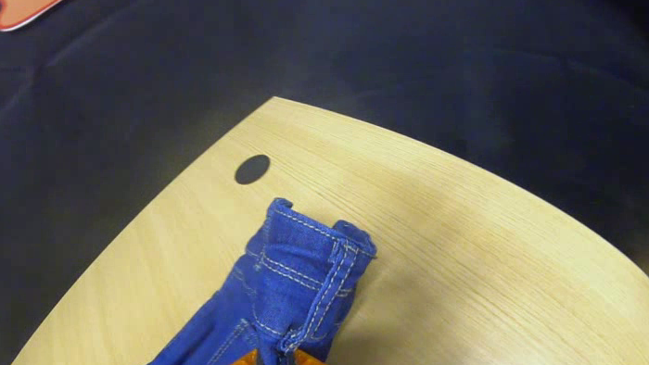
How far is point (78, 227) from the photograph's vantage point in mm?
375

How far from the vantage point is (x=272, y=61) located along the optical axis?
1.688ft

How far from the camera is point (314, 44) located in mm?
533

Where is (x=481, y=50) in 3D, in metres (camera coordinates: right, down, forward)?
(0.340, -0.322, 0.499)

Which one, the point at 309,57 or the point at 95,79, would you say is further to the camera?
the point at 309,57

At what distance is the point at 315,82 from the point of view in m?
0.60

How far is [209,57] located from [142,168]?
9.34 inches

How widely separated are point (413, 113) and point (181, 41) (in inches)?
19.56

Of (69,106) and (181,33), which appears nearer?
(69,106)

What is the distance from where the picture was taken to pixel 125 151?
0.39 meters

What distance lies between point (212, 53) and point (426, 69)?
1.365ft

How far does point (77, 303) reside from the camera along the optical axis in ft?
1.19

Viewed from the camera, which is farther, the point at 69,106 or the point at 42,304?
the point at 42,304

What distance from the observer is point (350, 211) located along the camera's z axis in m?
0.32

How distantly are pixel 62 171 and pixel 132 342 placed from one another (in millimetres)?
309

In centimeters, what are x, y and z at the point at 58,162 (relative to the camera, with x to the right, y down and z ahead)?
(-38.5, -5.5, 31.1)

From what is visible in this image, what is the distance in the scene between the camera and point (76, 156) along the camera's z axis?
330 mm

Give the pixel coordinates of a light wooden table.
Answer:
[504, 277]
